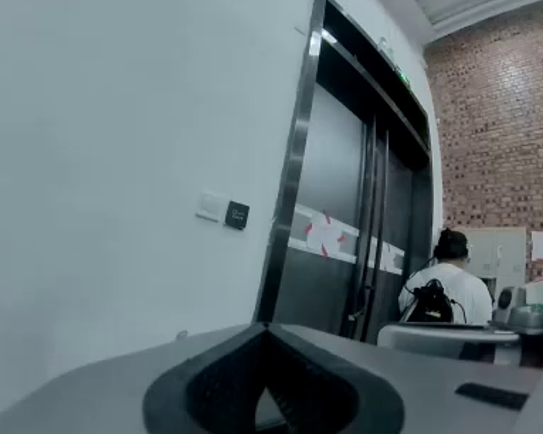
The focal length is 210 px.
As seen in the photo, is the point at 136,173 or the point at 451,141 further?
the point at 451,141

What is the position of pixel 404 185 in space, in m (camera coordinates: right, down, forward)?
(1.476, -0.363, 2.164)

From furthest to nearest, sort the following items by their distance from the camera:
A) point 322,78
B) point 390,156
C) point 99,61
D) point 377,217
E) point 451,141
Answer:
point 451,141 → point 390,156 → point 377,217 → point 322,78 → point 99,61

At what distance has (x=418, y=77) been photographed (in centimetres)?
272.4

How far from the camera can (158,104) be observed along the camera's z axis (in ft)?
2.100

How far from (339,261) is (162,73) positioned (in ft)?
4.640

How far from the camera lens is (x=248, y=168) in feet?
2.750

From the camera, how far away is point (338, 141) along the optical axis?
150.3 cm

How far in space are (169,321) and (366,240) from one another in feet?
4.629

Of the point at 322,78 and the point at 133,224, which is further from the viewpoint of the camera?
the point at 322,78

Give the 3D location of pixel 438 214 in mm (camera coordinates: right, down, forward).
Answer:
(2123, -46, 2342)

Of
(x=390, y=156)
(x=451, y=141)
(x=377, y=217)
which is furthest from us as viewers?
(x=451, y=141)

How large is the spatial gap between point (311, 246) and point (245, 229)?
57.5 cm

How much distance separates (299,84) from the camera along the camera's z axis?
1038 mm

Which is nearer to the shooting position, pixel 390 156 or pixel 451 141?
pixel 390 156

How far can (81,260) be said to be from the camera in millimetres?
480

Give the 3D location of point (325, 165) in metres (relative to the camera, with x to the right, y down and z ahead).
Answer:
(0.359, -0.346, 1.391)

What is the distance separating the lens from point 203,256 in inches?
27.74

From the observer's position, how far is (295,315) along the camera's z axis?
3.740ft

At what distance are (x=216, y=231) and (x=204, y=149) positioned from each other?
0.989 ft

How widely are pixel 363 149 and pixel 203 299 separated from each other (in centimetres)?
168.0

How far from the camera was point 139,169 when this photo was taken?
0.601 meters

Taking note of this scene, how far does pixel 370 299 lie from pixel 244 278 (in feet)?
3.908
